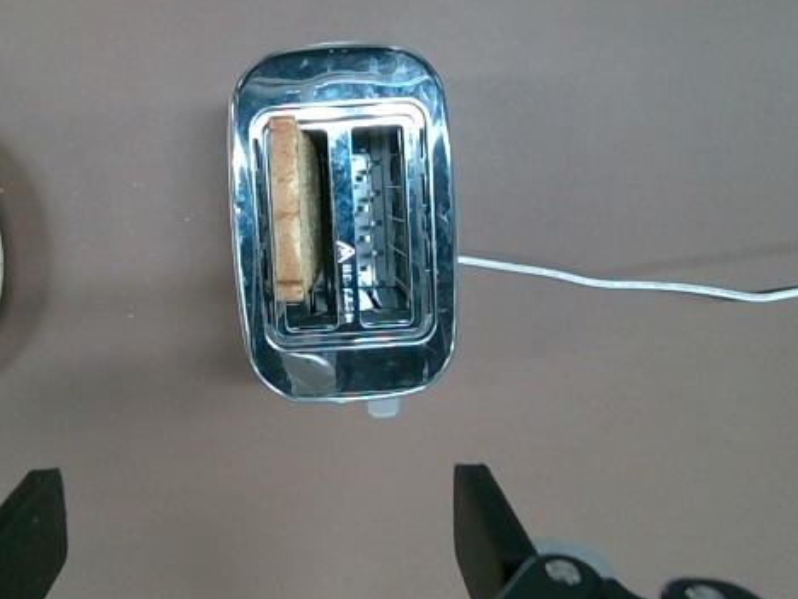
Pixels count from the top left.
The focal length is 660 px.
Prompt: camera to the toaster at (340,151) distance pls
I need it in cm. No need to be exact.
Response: 45

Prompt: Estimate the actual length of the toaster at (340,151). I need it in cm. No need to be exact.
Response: 25

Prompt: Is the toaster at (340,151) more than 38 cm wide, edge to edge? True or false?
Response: false

